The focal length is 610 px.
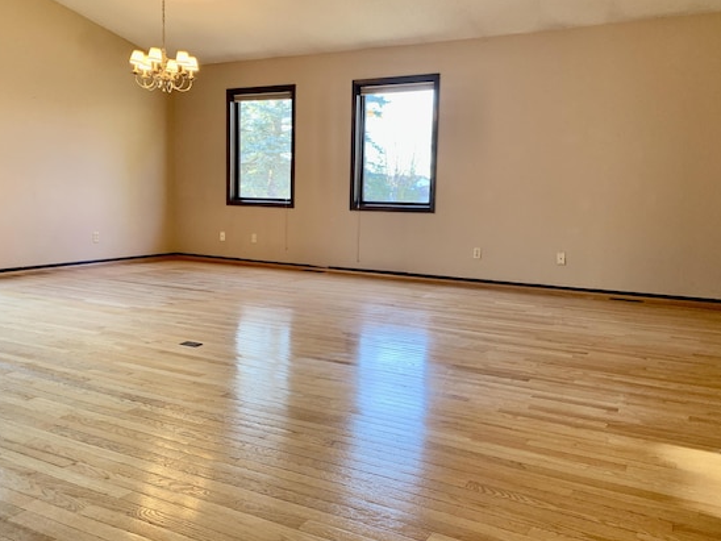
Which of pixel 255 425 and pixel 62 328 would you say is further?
pixel 62 328

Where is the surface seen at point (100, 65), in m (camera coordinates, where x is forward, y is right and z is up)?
(7.42, -3.17, 2.51)

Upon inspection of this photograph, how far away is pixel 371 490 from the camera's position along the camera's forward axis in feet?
6.58

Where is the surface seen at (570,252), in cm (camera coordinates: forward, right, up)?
(627, 214, 19)

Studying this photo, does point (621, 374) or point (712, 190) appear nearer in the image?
point (621, 374)

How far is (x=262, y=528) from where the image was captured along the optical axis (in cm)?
175

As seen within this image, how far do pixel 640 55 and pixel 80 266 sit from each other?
6576 millimetres

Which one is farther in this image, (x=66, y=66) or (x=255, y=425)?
(x=66, y=66)

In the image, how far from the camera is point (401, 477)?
6.91 feet

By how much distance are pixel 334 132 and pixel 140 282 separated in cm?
287

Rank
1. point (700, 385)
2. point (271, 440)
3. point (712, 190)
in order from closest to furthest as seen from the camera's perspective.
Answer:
1. point (271, 440)
2. point (700, 385)
3. point (712, 190)

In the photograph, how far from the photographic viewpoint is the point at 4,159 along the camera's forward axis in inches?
258

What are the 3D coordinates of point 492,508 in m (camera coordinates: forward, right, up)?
(1.90, 0.41, -0.74)

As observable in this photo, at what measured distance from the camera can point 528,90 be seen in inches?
248

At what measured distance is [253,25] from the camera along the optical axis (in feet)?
22.5

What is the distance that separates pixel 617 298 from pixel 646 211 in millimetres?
876

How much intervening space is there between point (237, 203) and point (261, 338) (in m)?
4.44

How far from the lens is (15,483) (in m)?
1.97

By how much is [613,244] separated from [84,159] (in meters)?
6.08

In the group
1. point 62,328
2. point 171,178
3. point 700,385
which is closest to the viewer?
point 700,385

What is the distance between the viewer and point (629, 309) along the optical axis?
5.47 meters

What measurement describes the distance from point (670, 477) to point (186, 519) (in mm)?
1639

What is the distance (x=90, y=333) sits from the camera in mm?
4095
